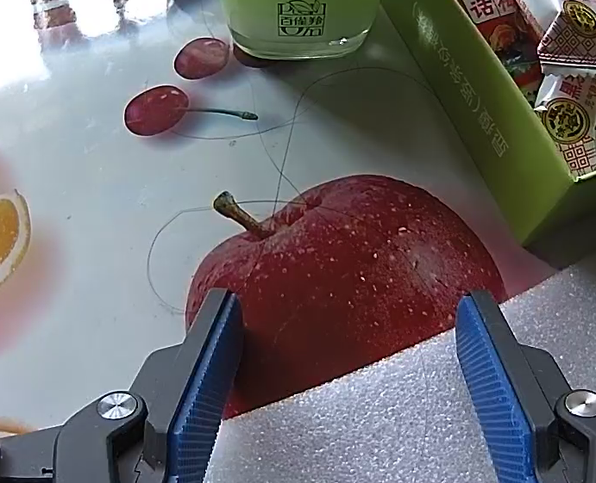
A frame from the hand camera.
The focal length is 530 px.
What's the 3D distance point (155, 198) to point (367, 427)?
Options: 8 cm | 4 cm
8 cm

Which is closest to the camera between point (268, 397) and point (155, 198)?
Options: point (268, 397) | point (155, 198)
point (268, 397)

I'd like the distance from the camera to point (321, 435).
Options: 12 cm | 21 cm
12 cm

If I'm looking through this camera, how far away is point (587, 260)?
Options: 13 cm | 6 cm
13 cm

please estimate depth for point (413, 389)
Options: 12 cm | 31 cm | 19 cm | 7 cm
12 cm

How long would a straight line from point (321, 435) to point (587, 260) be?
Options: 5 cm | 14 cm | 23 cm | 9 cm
9 cm

